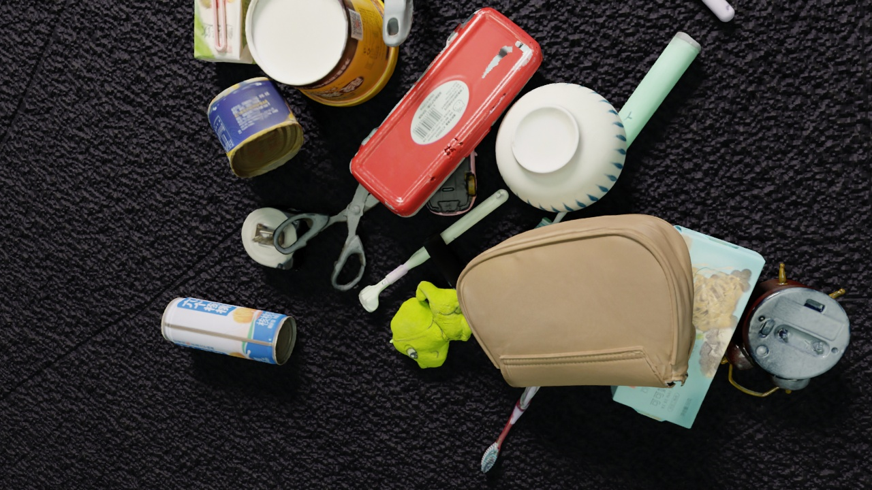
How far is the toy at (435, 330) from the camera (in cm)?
63.2
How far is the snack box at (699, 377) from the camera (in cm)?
57.7
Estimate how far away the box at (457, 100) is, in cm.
57.3
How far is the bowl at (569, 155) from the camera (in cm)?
55.2
